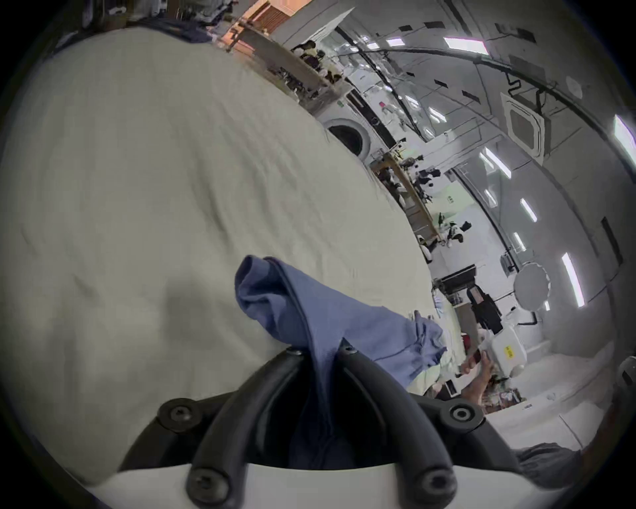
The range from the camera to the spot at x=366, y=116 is one hundred seven centimetres.
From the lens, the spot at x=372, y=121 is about one hundred ten centimetres away.
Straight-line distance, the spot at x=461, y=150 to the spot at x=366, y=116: six hundred seventy-seven centimetres.
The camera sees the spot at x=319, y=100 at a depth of one hundred fourteen centimetres.
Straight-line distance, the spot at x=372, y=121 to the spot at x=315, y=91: fifty centimetres.
